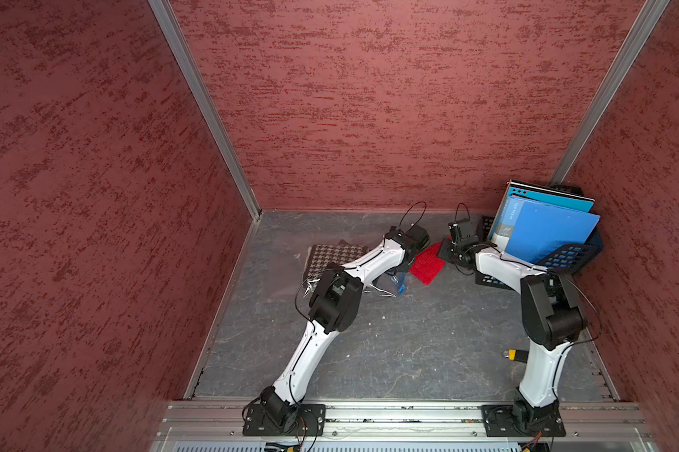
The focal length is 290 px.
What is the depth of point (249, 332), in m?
0.906
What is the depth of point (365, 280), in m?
0.639
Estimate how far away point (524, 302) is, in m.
0.553
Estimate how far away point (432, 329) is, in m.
0.917
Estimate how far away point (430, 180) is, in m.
1.131
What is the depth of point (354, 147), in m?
1.023
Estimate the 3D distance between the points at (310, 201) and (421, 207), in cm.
47.2
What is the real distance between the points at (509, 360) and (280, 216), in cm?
98.2
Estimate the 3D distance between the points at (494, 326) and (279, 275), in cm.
73.9
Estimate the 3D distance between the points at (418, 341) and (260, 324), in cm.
49.3
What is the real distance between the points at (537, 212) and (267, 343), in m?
0.884
